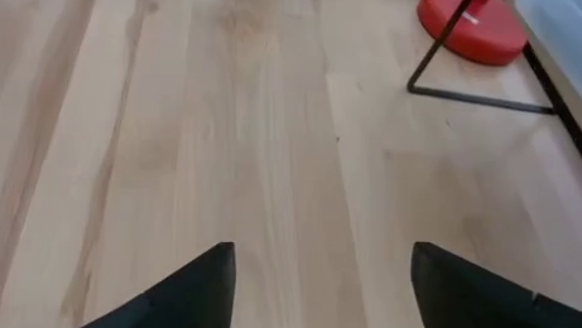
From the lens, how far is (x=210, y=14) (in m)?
0.441

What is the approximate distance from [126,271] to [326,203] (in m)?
0.160

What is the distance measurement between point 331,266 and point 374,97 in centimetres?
20.1

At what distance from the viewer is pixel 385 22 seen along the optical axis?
1.716ft

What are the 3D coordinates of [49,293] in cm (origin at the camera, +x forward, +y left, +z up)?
(24.2, 14.9, -8.0)

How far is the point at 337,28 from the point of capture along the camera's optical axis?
1.597ft

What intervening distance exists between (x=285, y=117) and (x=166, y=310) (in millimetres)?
322

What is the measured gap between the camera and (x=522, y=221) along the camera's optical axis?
0.383 m

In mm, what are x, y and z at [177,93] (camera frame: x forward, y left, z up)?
(363, 101, 62)

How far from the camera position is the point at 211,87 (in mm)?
379

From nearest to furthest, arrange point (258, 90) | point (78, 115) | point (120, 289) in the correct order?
point (120, 289) → point (78, 115) → point (258, 90)

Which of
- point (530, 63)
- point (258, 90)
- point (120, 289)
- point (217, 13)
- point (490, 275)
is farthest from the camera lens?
point (530, 63)

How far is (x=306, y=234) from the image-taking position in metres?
0.314

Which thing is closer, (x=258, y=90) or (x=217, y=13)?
(x=258, y=90)

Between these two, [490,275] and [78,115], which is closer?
[490,275]

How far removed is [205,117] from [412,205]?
0.196 metres

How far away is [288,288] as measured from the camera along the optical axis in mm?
285

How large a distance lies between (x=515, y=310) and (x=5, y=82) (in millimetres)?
380

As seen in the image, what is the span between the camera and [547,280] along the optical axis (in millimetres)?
349

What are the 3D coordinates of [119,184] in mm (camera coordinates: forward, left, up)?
(297, 127, -15)

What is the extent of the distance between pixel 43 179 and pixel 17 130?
0.050 meters

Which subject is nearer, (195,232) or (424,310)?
(424,310)

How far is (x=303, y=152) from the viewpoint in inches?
14.26
